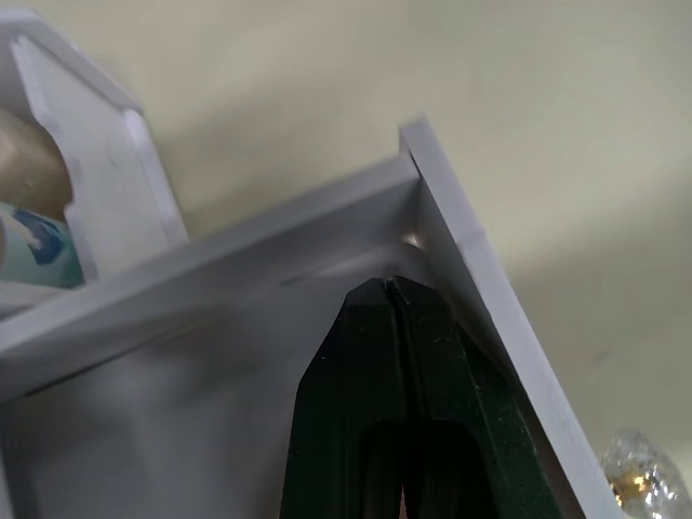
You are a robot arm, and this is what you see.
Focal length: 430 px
I'd like to know the distance between the spot at [71, 57] and the spot at [177, 390].
A: 13.3 centimeters
B: 21.4 centimeters
A
Give me the range from the camera to the spot at [484, 390].
A: 6.3 centimeters
B: 12.5 centimeters
A
Tell me which of the spot at [429, 203] and the spot at [177, 390] is more distant from the lens.
A: the spot at [429, 203]
B: the spot at [177, 390]
B
How far is the spot at [143, 497] from where the picture was taken?
A: 10.0 centimeters
B: 16.0 centimeters
C: 25.8 centimeters
D: 41.4 centimeters
A
camera to the spot at [195, 393] distance pls
A: 10.1 centimeters
B: 6.8 centimeters
C: 15.1 centimeters
A
i need the depth for the spot at [604, 491]
A: 13.5 centimeters
B: 6.9 centimeters
B
Kindly provide the distance between the spot at [604, 491] and the spot at [484, 390].
A: 3.0 centimeters
B: 6.2 centimeters
C: 13.0 centimeters
A
Estimate the camera's range to the spot at [71, 57].
A: 2.6 centimeters
B: 8.5 centimeters
C: 15.6 centimeters
D: 4.7 centimeters
C
